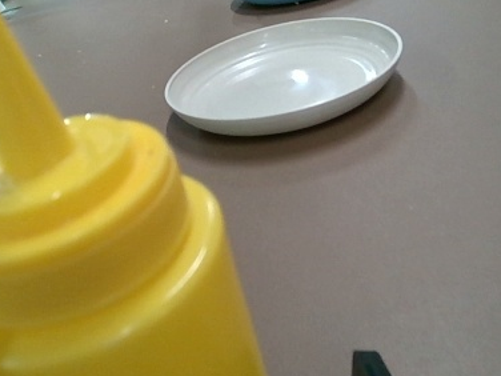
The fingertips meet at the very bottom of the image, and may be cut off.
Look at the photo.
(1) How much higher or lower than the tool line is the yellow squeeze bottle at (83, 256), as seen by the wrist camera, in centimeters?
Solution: Up by 6.0 cm
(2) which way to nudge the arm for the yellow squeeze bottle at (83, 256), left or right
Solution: Left
